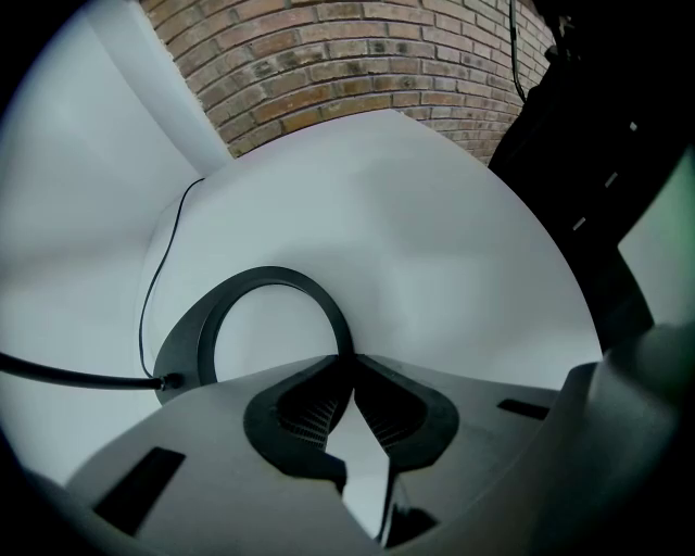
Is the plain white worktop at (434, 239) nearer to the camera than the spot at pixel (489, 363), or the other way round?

spot at pixel (489, 363)

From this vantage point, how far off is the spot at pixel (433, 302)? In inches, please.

4.1

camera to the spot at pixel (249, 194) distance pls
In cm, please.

18.2

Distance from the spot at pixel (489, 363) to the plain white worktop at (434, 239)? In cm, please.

9.9

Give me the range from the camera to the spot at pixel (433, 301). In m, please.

0.104

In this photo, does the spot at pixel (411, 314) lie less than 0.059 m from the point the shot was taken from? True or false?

False.

